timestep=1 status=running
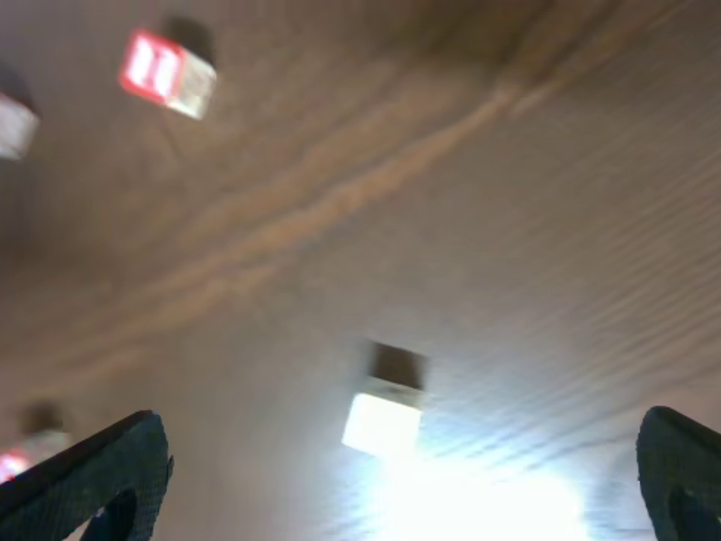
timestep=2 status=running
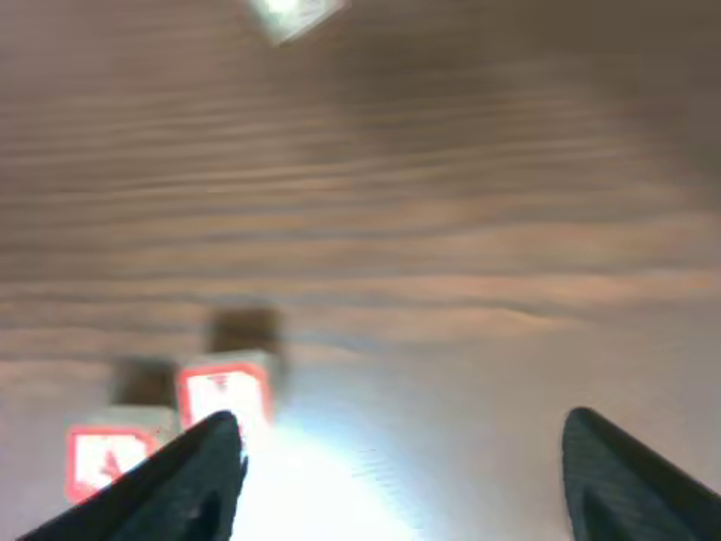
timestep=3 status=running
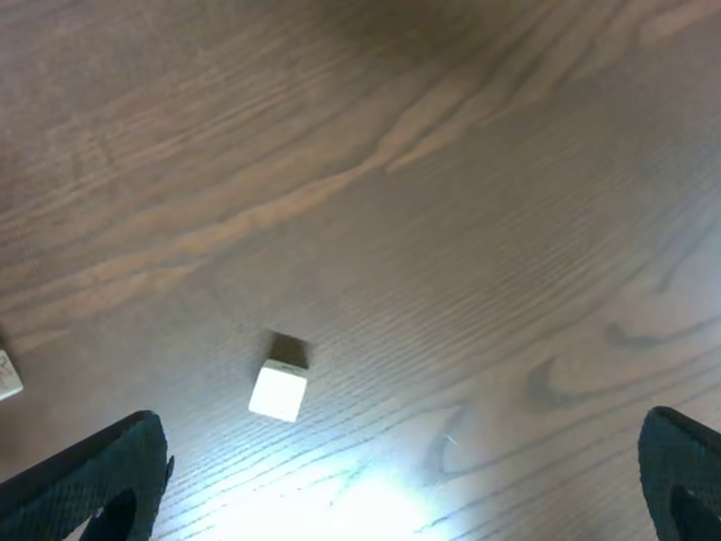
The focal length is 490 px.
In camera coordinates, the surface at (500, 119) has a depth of 359 mm.
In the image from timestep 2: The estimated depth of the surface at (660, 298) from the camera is 230 mm.
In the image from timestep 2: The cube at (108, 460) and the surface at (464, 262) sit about 172 mm from each other.
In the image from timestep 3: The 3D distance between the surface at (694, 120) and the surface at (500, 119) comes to 161 mm.
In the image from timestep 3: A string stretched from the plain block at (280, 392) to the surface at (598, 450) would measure 247 mm.
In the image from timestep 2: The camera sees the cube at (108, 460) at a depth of 201 mm.
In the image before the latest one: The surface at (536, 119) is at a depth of 229 mm.
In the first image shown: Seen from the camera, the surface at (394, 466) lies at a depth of 276 mm.
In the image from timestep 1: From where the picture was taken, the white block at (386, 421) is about 242 mm away.
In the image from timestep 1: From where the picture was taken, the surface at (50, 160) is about 311 mm away.
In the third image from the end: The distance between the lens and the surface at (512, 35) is 243 mm.
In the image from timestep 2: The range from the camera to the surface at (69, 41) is 229 mm.
